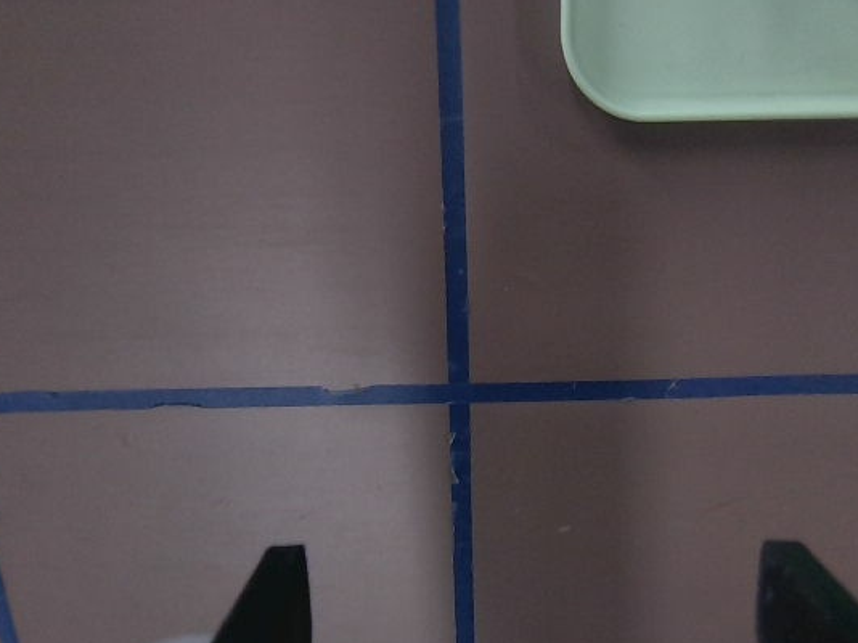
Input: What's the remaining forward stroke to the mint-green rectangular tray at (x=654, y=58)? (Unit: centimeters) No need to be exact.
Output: About 14 centimeters
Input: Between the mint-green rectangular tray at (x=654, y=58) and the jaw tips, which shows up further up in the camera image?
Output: The mint-green rectangular tray at (x=654, y=58)
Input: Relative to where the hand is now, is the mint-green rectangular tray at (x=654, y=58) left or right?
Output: Right
